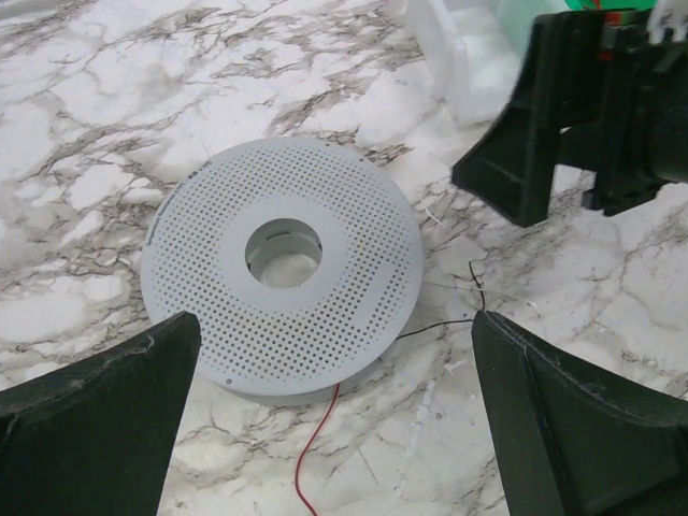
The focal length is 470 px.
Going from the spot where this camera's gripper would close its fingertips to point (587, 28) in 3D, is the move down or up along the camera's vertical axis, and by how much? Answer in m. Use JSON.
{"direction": "up", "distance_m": 0.122}

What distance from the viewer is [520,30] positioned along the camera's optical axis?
48.0 centimetres

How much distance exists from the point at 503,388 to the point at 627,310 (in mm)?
330

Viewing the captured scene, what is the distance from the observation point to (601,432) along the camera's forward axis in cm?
7.2

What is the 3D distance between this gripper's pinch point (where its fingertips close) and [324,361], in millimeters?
160

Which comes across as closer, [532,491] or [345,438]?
[532,491]

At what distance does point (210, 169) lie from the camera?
1.181 feet

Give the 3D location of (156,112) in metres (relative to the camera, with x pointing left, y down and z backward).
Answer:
(0.185, -0.144, -0.467)

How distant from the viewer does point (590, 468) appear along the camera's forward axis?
7.5 centimetres

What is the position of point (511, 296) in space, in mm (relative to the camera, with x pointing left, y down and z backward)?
(-142, 32, -389)

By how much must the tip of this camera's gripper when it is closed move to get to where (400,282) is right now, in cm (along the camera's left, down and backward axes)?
(-4.1, -0.4, -17.4)

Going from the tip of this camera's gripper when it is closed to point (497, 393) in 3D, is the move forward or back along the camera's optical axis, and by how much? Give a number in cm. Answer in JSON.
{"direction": "back", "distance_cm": 2.5}

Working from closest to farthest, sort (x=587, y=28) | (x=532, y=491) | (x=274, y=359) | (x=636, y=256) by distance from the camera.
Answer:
(x=532, y=491)
(x=587, y=28)
(x=274, y=359)
(x=636, y=256)

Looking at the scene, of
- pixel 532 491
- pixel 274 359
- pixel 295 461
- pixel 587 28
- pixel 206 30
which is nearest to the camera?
pixel 532 491

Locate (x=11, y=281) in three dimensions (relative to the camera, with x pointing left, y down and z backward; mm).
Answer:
(278, 19, -396)

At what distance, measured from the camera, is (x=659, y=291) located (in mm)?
390

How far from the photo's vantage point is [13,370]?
366 millimetres

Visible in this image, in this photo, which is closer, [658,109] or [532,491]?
[532,491]

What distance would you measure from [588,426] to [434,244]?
33.7cm

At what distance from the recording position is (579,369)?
0.09 metres

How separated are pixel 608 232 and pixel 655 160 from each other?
21.8cm

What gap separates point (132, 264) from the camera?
1.317ft

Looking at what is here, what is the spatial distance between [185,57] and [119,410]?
481 mm

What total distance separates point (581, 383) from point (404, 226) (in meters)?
0.26

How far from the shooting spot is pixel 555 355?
10.2 cm

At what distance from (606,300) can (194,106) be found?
426 millimetres

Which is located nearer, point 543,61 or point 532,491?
point 532,491
